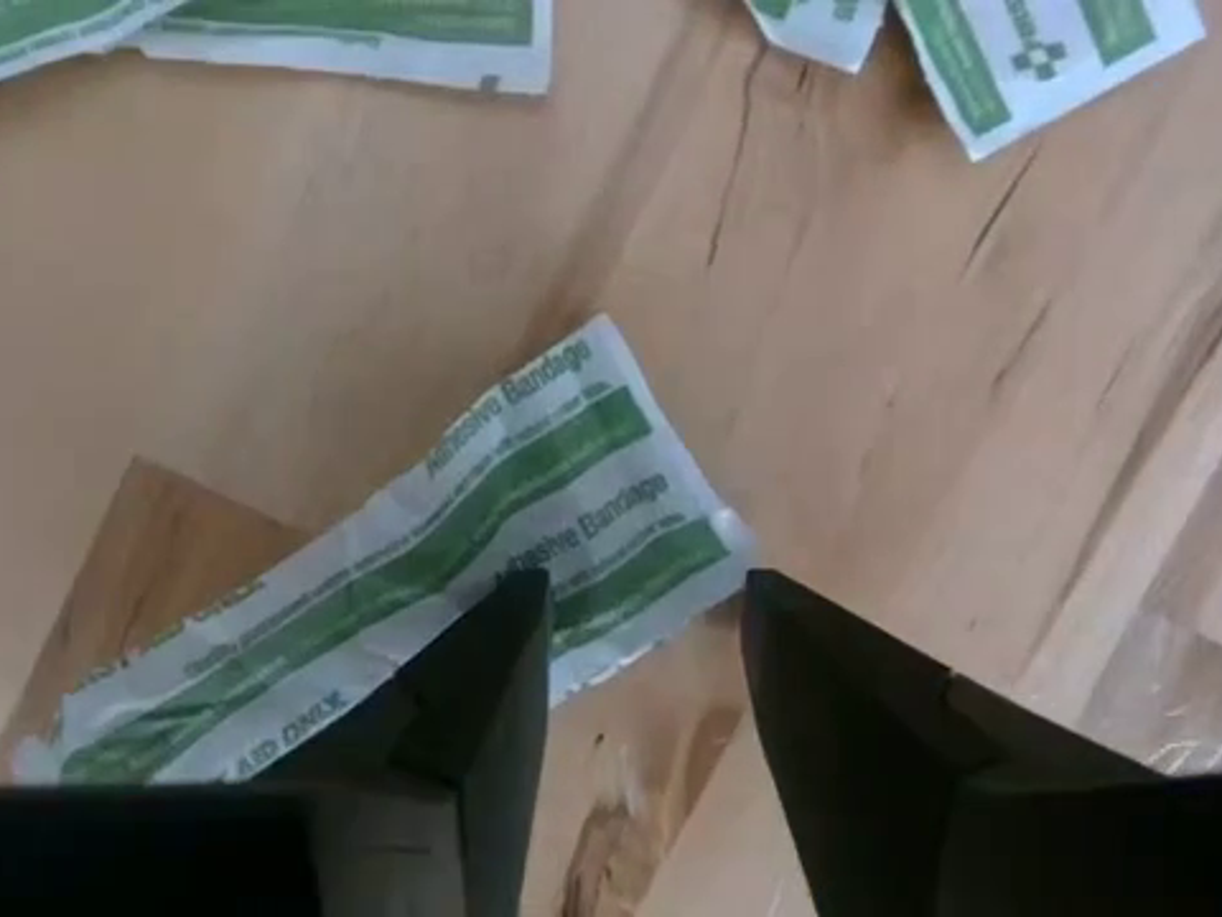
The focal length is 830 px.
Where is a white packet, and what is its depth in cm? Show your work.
Location: (441, 42)
Edge pixels: (136, 47), (551, 47)
Apparent size = 551 - 136 = 415 px
Actual size ≈ 4.7 cm
Distance from the camera = focal length · actual size / apparent size = 830 · 4.7 / 415 = 9.4 cm
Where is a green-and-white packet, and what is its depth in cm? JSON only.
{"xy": [558, 485], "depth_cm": 10.2}
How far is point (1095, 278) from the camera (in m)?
0.106
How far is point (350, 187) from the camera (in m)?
0.097
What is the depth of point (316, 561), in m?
0.102
